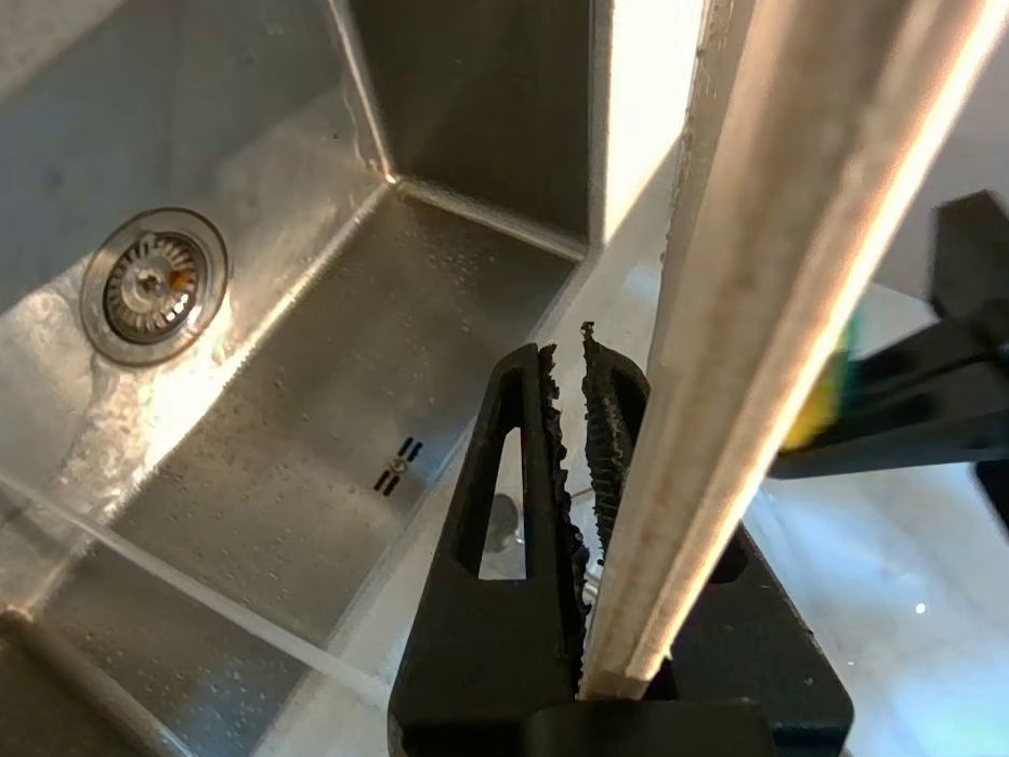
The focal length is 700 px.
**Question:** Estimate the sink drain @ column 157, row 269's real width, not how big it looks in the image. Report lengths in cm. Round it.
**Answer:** About 11 cm

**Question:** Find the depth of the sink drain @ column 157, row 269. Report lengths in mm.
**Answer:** About 474 mm

